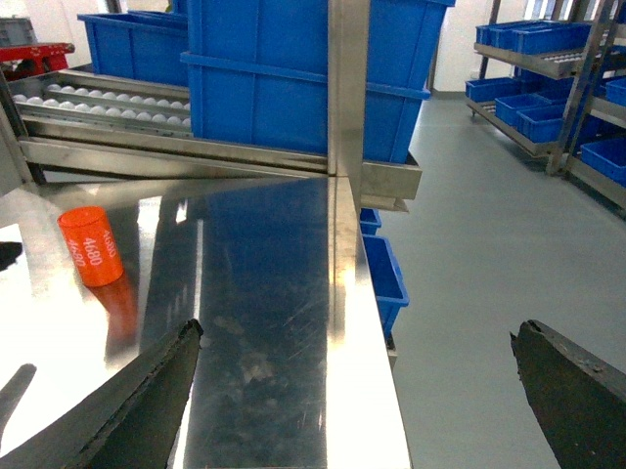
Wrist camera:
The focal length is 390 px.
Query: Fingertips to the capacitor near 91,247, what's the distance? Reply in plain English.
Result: The gap from the gripper tips to the capacitor near 91,247 is around 42.4 centimeters.
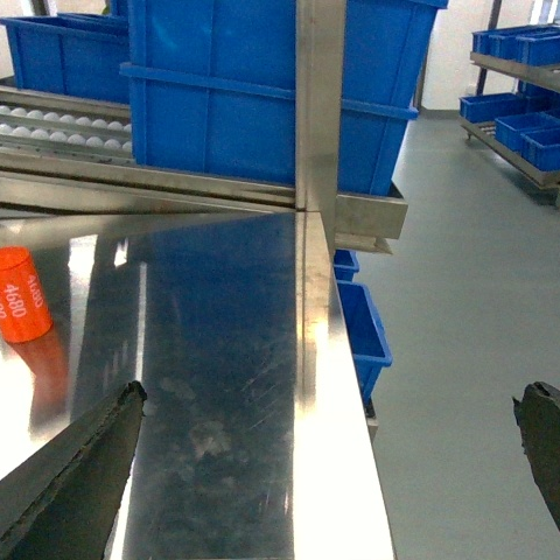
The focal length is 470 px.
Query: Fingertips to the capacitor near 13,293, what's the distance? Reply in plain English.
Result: The gap from the gripper tips to the capacitor near 13,293 is around 42.2 centimeters.
